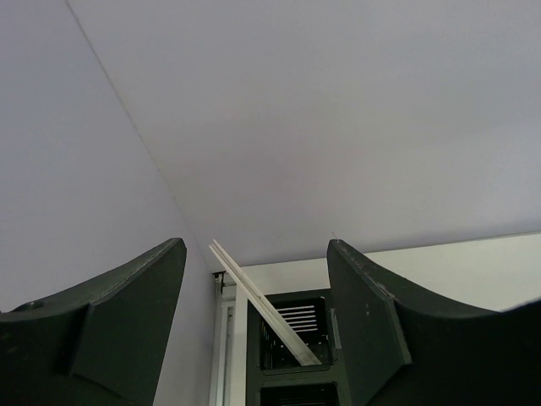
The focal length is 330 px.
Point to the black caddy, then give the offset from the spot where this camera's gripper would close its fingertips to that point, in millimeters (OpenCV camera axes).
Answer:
(299, 374), offset (38, 149, 179)

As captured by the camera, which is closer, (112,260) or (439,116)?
(112,260)

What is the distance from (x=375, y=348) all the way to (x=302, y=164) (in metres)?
0.363

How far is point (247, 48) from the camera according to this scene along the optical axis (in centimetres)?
32.6

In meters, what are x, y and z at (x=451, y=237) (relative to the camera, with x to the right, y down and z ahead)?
(0.311, 0.049, 0.551)

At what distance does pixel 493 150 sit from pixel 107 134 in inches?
18.13

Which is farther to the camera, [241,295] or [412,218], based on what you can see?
[241,295]

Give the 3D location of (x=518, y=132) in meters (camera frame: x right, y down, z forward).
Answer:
(0.311, -0.094, 0.403)

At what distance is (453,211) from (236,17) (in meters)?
0.416

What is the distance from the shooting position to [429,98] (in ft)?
1.209

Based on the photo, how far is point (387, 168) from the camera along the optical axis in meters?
0.443

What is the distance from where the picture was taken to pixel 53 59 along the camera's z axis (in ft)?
0.862

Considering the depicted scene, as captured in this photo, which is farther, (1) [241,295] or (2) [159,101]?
(1) [241,295]

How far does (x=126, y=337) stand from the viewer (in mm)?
90

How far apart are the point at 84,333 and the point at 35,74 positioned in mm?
250

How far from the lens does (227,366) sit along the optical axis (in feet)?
1.628

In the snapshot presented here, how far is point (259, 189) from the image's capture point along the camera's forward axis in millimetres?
464

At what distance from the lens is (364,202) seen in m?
0.489
